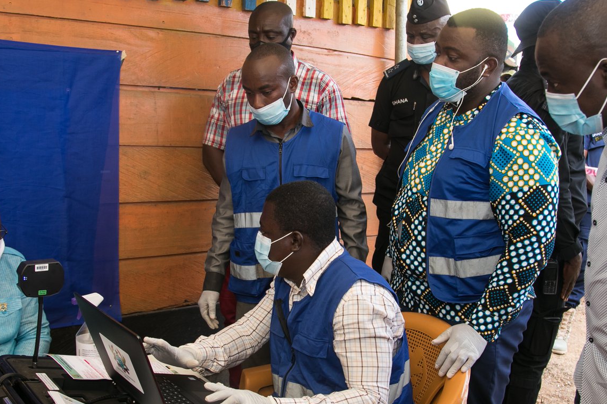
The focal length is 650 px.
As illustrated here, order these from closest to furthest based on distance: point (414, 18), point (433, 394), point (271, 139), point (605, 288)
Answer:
1. point (605, 288)
2. point (433, 394)
3. point (271, 139)
4. point (414, 18)

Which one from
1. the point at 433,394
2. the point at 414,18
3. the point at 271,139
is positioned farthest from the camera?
the point at 414,18

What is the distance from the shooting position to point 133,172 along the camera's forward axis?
3.23 m

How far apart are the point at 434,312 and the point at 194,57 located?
1876 mm

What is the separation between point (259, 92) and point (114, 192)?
40.0 inches

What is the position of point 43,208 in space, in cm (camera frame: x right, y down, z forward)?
(-121, 3, 297)

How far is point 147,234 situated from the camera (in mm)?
3305

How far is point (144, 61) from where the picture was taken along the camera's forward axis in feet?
10.5

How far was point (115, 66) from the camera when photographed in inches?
121

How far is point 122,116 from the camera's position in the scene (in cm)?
317

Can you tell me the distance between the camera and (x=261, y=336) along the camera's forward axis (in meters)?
2.13

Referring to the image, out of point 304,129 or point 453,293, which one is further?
point 304,129

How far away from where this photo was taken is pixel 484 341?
82.4 inches

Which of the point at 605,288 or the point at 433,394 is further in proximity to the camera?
the point at 433,394

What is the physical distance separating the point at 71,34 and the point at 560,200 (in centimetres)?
231

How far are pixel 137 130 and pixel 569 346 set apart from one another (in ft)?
12.0

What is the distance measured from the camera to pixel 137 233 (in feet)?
10.7

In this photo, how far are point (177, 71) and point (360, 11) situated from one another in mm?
1250

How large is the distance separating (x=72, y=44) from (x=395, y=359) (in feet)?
6.87

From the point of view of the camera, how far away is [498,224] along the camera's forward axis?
2159mm

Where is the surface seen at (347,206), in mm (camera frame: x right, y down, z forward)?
(182, 20, 2728)

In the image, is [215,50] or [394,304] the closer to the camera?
[394,304]

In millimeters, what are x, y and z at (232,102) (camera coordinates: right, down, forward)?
(-347, -484, 3154)
